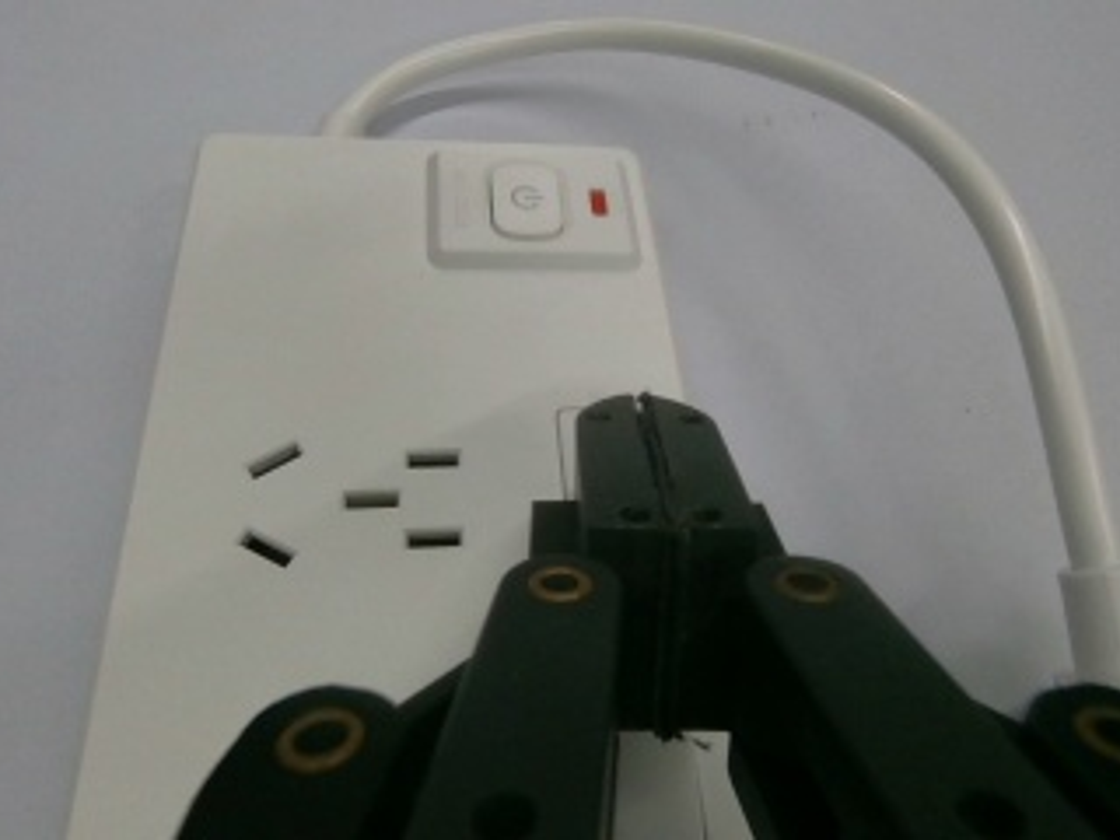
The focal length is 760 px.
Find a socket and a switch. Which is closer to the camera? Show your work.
Socket: at (351, 505), depth ≈ 11.0 cm
Switch: at (526, 204), depth ≈ 13.9 cm
Depths: 11.0 < 13.9
Closer: socket
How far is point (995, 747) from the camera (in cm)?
5.2
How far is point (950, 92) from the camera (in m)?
0.218
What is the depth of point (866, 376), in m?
0.163
